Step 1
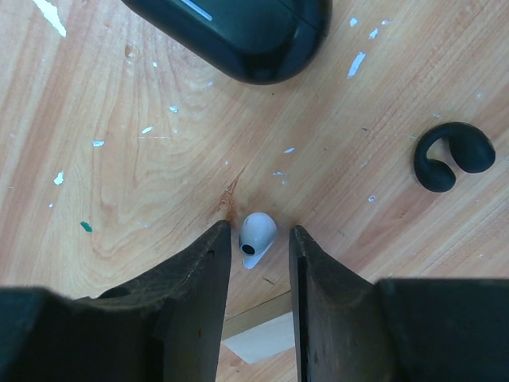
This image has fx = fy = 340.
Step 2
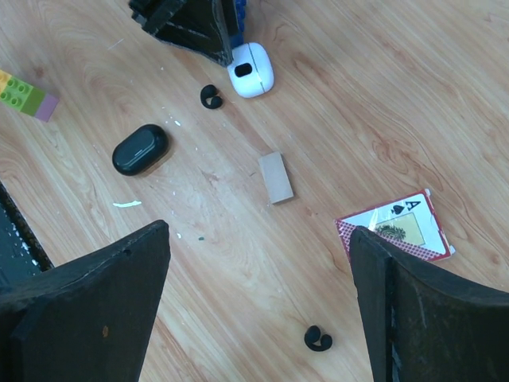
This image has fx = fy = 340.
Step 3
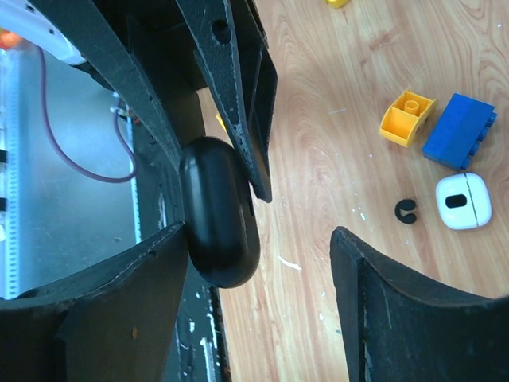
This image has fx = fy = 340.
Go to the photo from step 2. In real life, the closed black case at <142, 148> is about 6.6 cm long.
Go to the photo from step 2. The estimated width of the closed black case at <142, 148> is 4.0 cm.
